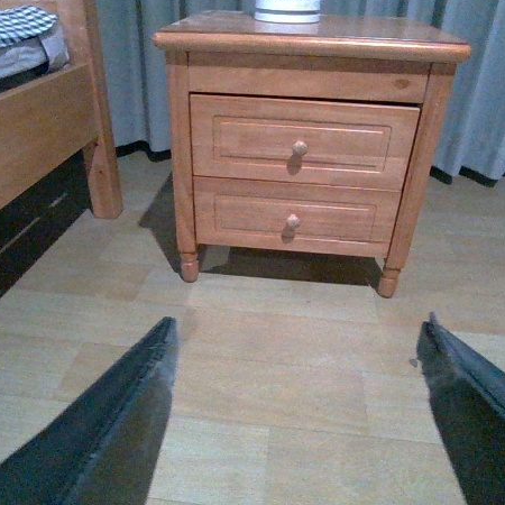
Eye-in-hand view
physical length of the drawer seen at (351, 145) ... 14.4 inches
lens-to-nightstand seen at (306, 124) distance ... 29.1 inches
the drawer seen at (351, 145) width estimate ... 5.4 inches
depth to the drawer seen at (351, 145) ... 29.5 inches
